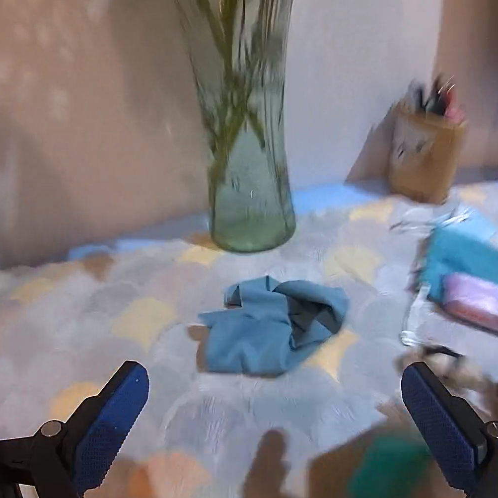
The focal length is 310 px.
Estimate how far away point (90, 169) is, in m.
0.27
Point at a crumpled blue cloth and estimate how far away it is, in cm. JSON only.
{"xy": [272, 331], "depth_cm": 20.6}
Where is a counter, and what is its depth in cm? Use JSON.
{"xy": [77, 321], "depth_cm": 23.2}
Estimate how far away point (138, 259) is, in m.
0.29
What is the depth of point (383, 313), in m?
0.24
